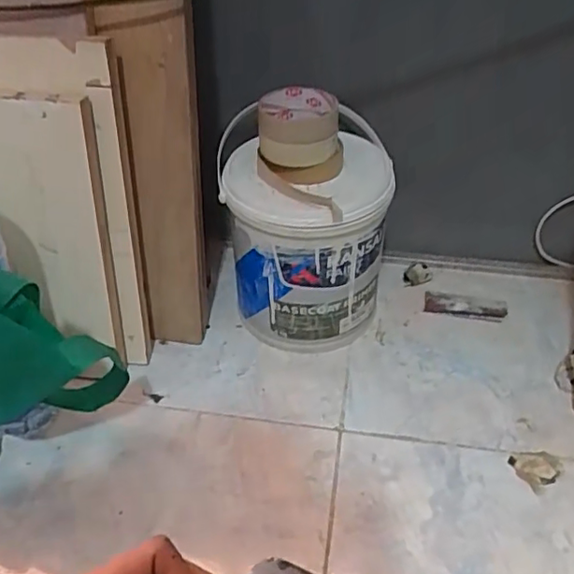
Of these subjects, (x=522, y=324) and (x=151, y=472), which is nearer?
(x=151, y=472)

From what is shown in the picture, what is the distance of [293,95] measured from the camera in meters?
0.593

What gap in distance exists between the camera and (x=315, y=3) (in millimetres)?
668

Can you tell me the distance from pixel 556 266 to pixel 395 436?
0.339 meters

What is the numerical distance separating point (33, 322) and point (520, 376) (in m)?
0.506

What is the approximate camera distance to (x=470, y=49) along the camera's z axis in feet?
2.017

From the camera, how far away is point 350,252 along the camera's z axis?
599mm

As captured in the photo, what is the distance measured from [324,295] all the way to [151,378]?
221 mm

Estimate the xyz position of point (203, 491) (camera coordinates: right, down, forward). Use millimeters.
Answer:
(-81, 198, 571)

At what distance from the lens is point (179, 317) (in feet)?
2.281

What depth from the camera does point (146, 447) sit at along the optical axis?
606 mm

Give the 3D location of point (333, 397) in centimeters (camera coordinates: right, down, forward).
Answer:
(5.1, 12.1, 64.6)

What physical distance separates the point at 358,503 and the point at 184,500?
16.6 cm

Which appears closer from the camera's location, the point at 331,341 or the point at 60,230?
the point at 60,230

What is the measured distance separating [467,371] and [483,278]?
159 mm

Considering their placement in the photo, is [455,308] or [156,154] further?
[455,308]

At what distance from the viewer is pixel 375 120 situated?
2.208ft

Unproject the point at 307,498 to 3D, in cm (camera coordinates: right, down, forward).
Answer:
(1.9, 20.2, 56.2)

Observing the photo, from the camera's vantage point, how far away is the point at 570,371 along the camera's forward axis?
65.5 cm

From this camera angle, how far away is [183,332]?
2.317 ft

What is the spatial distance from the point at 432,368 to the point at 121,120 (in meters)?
0.419
